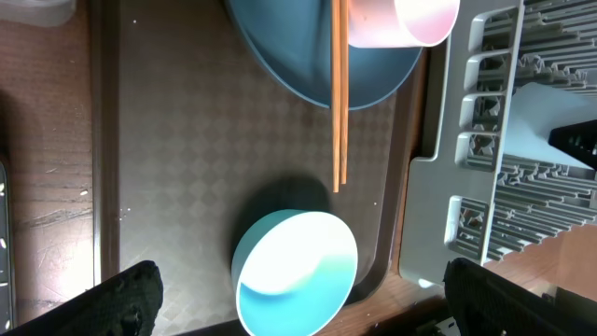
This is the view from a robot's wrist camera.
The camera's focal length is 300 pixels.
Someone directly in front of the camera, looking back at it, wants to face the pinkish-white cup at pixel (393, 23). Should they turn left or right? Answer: left
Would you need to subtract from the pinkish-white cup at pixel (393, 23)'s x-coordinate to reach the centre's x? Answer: yes
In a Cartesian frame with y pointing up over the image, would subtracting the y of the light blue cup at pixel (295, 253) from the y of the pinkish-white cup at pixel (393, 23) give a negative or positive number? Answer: positive
